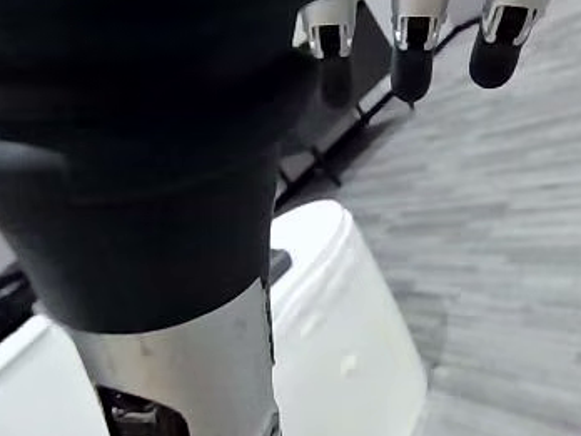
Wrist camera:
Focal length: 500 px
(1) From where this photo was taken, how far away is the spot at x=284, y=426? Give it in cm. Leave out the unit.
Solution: 81.6
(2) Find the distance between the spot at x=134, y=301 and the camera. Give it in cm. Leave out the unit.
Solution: 7.0
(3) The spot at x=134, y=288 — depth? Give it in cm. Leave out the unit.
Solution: 6.9
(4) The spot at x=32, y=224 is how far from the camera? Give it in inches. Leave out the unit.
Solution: 2.5
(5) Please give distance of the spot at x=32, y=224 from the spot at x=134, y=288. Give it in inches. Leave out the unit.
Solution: 0.6
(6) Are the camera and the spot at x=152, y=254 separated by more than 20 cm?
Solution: no
